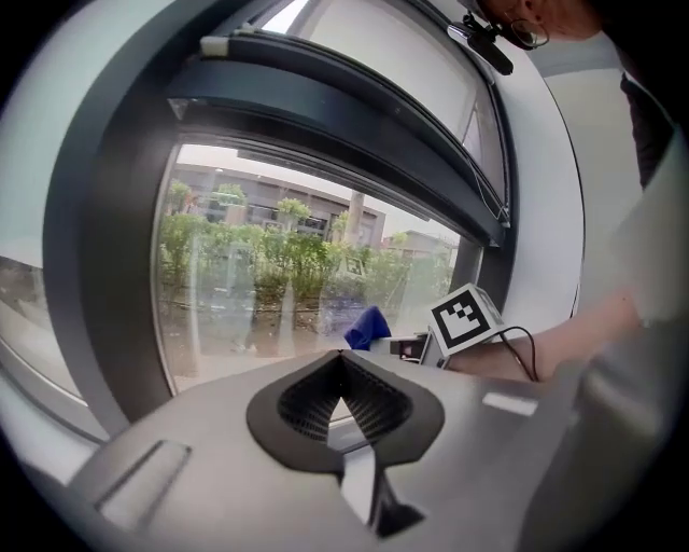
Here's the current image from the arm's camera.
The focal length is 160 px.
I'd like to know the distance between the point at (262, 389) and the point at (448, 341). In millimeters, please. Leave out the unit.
180
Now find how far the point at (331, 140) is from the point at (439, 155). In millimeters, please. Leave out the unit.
190
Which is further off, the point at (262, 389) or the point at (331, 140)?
point at (331, 140)
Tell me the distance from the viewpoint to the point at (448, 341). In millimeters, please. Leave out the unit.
153
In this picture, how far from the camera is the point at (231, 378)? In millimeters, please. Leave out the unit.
62
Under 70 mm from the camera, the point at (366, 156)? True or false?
False.
